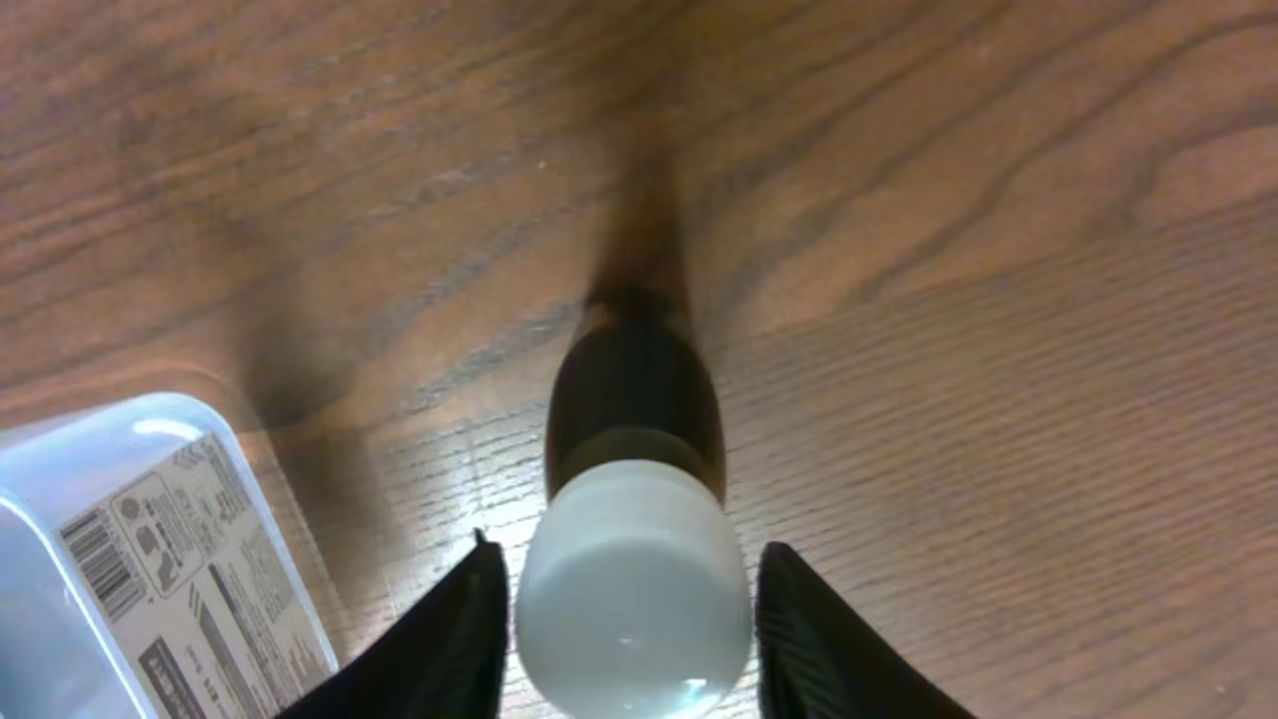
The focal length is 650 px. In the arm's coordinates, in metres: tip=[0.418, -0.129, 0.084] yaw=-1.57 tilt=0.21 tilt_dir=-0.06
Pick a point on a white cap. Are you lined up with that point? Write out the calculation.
White cap: at (632, 608)
Where the gripper would land: (631, 594)
Error right in the picture ≈ 0.000 m
Error up in the picture ≈ 0.008 m (as if seen from straight overhead; perspective puts the point's pixel below the landing spot)
Picture right, in the arm's axes = (cos(yaw), sin(yaw)) = (cos(-1.57), sin(-1.57)) = (0.001, -1.000)
Picture up, in the arm's axes = (-sin(yaw), cos(yaw)) = (1.000, 0.001)
Move = error right × picture right + error up × picture up = 0.000 × (0.001, -1.000) + 0.008 × (1.000, 0.001) = (0.008, 0.000) m
Target = tip + move = (0.418, -0.129) + (0.008, 0.000) = (0.426, -0.129) m
Distance to move = √(0.008² + 0.000²) = 0.008 m
Lined up (within 0.02 m)? 0.008 < 0.02, so yes
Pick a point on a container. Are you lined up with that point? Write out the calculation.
Container: at (162, 622)
Where the gripper would land: (631, 594)
Error right in the picture ≈ -0.103 m
Error up in the picture ≈ -0.034 m
Picture right, in the arm's axes = (cos(yaw), sin(yaw)) = (cos(-1.57), sin(-1.57)) = (0.001, -1.000)
Picture up, in the arm's axes = (-sin(yaw), cos(yaw)) = (1.000, 0.001)
Move = error right × picture right + error up × picture up = -0.103 × (0.001, -1.000) + (-0.034) × (1.000, 0.001) = (-0.034, 0.103) m
Target = tip + move = (0.418, -0.129) + (-0.034, 0.103) = (0.384, -0.026) m
Distance to move = √((-0.034)² + 0.103²) = 0.108 m
Lined up (within 0.02 m)? 0.108 ≥ 0.02, so no
